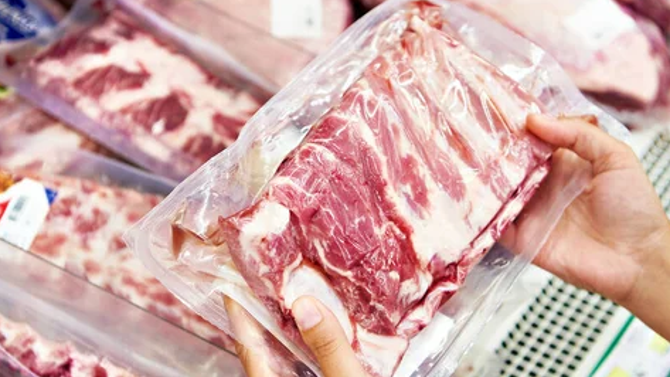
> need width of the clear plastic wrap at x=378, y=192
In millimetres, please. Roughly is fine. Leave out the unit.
201
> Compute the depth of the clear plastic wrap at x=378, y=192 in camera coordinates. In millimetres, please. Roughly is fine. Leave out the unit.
840
